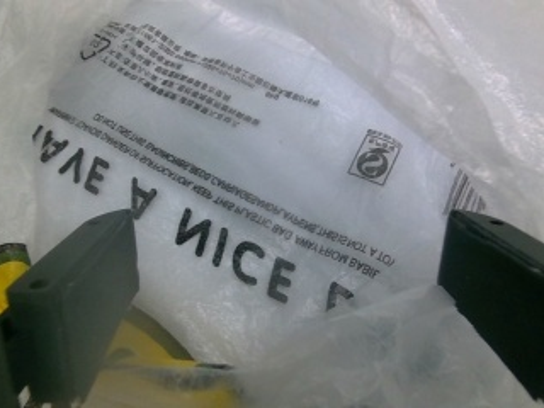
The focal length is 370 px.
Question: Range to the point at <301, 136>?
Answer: The camera is 6.0 in from the point at <301, 136>.

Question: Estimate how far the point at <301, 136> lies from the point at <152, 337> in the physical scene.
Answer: Just about 3.7 in.

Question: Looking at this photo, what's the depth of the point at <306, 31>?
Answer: The point at <306, 31> sits about 7.1 in away.

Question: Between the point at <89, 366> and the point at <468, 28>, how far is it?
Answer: Roughly 8.3 in.

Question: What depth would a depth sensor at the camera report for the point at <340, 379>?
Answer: Maybe 4.0 in.

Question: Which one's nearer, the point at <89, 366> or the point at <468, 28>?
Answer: Closer: the point at <89, 366>

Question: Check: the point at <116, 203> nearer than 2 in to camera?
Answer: No.

